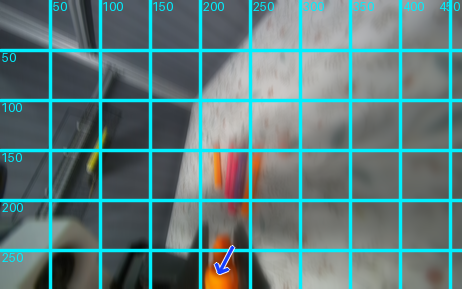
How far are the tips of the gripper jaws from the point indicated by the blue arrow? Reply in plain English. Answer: It's 3.2 centimetres.
